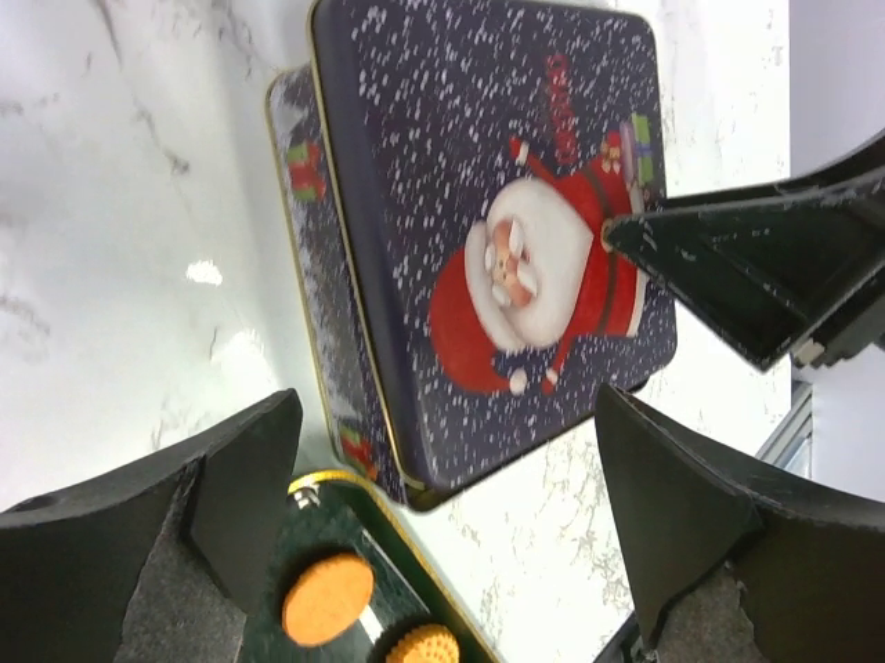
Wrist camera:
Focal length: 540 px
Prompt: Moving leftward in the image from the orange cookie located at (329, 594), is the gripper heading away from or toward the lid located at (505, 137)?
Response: away from

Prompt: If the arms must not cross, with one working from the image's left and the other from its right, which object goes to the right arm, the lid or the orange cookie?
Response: the lid

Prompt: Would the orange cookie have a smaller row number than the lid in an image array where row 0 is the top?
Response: no

